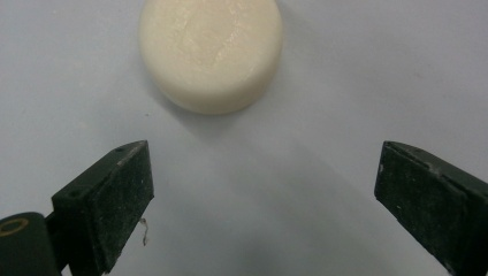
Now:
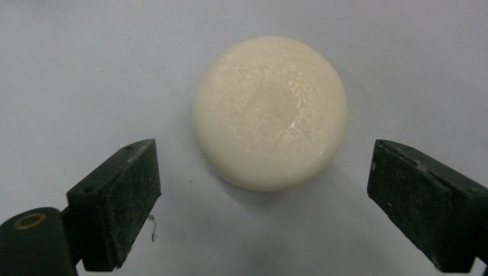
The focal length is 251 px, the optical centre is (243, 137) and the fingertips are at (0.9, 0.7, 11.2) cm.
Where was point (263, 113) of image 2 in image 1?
[202, 29]
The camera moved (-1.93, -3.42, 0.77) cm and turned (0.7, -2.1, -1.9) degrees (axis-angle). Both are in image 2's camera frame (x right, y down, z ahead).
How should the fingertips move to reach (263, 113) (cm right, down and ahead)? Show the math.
Match in image 1: (202, 29)
Lens distortion: small
With the camera's turn undone = (202, 29) rotated by (-0.7, 2.1, 1.9) degrees = (215, 32)
Disparity in y = 32 - 113 = -81 px
Pixels from centre = 32 - 137 = -105 px
Depth = (focal length × move down - pixels from centre × move ahead) / disparity = (251 × (-3.42) - (-105) × 0.77) / (-81) = (-858.42 - (-80.85)) / (-81) = -777.57 / (-81) = 9.6 cm
Right of the camera = (x - centre x) × depth / focal length = (263 - 243) × 9.6 / 251 = 0.8 cm
Down from the camera = (y - centre y) × depth / focal length = (113 - 137) × 9.6 / 251 = -0.9 cm
Offset = (right, down, depth) - fingertips = (0.8, -0.9, 9.6) - (0.9, 0.7, 11.2) = (-0.1, -1.6, -1.6) cm
Between the fingers? no
